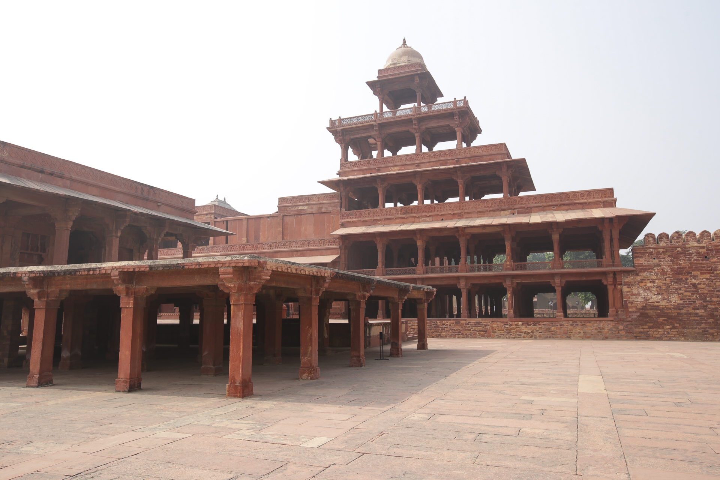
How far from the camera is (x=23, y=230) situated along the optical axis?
59.2 ft

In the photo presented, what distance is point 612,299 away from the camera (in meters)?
25.1

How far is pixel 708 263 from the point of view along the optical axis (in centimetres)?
2423

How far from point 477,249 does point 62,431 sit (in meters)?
29.3

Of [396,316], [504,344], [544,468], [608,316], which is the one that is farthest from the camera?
[608,316]

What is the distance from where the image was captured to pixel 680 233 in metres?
25.1

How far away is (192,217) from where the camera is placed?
82.9 feet

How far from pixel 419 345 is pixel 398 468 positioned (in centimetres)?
1493

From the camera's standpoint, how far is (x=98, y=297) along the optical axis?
1705cm

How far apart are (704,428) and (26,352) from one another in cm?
1706

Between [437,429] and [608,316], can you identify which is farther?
[608,316]

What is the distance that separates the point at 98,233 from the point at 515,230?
20455mm

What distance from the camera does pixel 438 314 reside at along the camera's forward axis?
109ft

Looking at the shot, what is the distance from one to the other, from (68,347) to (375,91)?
90.2 ft

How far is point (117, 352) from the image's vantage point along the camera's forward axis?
1722 centimetres

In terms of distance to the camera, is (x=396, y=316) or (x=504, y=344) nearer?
(x=396, y=316)

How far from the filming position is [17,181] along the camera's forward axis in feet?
51.6

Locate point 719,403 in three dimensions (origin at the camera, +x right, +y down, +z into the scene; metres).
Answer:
(5.92, 2.70, 8.29)

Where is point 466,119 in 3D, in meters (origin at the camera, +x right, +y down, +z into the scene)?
(6.91, -7.86, 32.69)

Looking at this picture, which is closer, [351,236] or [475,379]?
[475,379]

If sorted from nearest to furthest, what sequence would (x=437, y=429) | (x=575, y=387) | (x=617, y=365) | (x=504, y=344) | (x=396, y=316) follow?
1. (x=437, y=429)
2. (x=575, y=387)
3. (x=617, y=365)
4. (x=396, y=316)
5. (x=504, y=344)

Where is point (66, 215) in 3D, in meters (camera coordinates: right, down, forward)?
(-10.12, -0.83, 17.33)

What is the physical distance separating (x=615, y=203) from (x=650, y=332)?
22.2 ft
